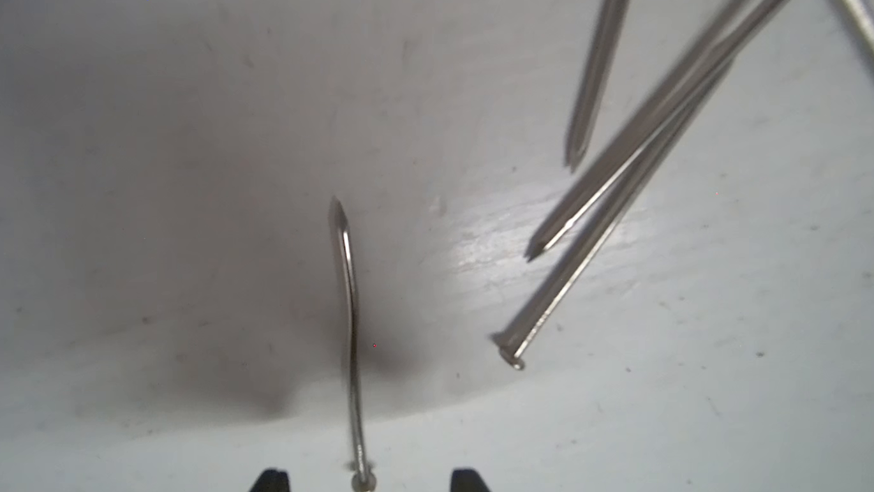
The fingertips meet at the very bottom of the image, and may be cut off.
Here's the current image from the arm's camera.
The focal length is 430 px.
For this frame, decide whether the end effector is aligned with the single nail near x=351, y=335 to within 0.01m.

no

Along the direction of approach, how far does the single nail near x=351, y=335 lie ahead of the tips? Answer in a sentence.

Moving straight along its axis, the tool tip reaches the level of the single nail near x=351, y=335 after 2.0cm.

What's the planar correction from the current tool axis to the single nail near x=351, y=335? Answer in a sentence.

To center the single nail near x=351, y=335 on the tool axis, the gripper moves 0.6cm left and 2.4cm up.

